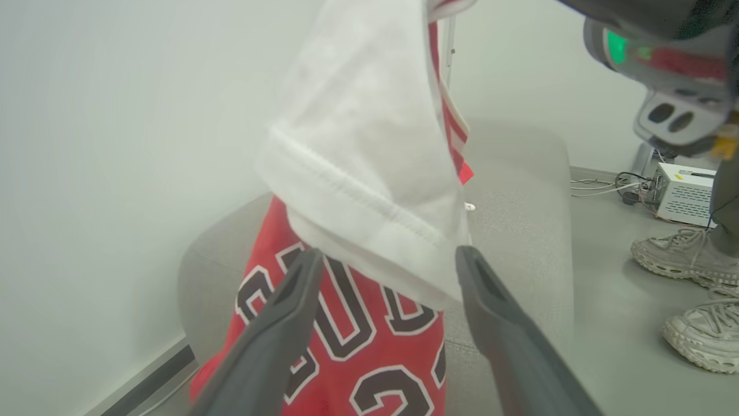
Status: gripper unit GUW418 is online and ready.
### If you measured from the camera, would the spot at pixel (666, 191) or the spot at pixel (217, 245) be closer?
The spot at pixel (217, 245)

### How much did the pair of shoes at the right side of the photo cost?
The photo can't show what the shoes cost, so I can't tell.

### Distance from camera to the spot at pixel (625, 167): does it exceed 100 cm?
Yes

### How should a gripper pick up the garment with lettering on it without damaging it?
Pinch a fold of the fabric gently and lift it slowly so it doesn't snag or stretch.

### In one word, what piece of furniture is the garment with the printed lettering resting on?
Sofa

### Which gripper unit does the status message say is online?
The status message says unit GUW418 is online.

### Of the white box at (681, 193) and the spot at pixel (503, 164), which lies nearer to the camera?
The spot at pixel (503, 164)

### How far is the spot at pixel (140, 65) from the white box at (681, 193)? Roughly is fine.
144 cm

